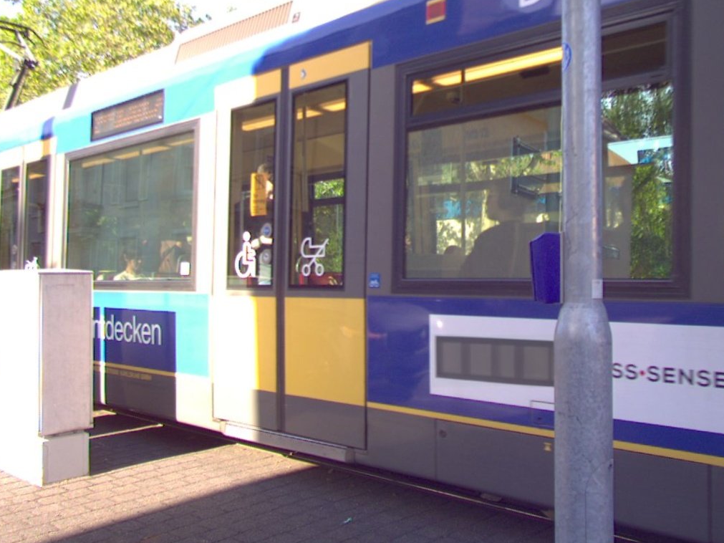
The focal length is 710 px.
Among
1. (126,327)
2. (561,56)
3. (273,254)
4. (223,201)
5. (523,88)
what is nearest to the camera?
(561,56)

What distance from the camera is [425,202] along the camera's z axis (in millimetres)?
3874

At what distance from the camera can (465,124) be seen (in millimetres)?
6369

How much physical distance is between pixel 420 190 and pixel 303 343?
1.22 m

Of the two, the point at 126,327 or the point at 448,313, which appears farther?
the point at 126,327

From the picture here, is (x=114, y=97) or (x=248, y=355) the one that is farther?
(x=114, y=97)

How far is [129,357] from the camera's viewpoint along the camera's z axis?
5962 mm

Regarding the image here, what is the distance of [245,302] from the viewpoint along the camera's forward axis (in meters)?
4.87

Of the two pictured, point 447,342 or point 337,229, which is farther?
point 337,229

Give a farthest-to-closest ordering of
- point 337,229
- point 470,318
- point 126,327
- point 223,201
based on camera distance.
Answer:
1. point 126,327
2. point 223,201
3. point 337,229
4. point 470,318

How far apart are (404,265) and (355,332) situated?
0.68 m

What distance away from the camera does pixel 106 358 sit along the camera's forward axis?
19.4 feet

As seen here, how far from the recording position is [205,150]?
18.0ft

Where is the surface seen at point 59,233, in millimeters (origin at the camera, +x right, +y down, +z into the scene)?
(-3104, -378, 7475)

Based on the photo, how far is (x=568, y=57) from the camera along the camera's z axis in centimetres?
181

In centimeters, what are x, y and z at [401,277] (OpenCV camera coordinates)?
(22, 3, 390)

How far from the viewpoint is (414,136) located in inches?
269

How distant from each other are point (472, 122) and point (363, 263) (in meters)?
2.40

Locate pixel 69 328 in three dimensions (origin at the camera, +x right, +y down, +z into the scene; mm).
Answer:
(-1951, 370, 4865)

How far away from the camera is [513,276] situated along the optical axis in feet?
11.2

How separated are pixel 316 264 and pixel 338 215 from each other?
35cm

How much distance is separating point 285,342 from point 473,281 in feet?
5.08

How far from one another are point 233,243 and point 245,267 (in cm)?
19
